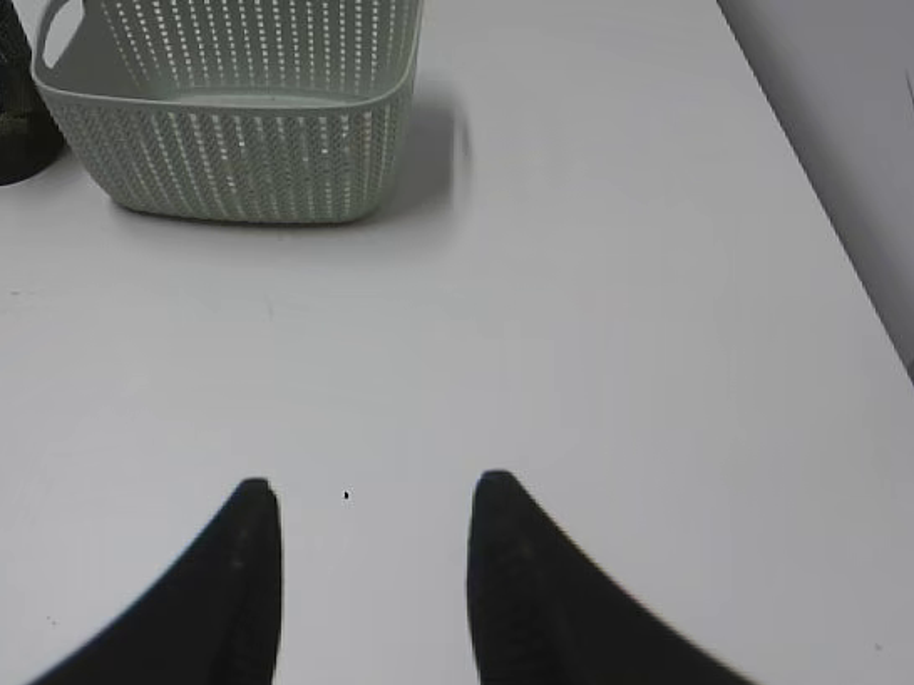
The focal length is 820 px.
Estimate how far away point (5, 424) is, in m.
0.40
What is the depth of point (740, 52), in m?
0.56
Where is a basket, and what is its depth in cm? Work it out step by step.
Location: (240, 118)
Edge pixels: (52, 113), (409, 113)
Size in the image = 409 − 52 = 357 px
True size ≈ 18.2 cm
Depth = focal length × true size ÷ size in the image = 820 × 18.2 ÷ 357 = 41.8 cm
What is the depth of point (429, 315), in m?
0.43
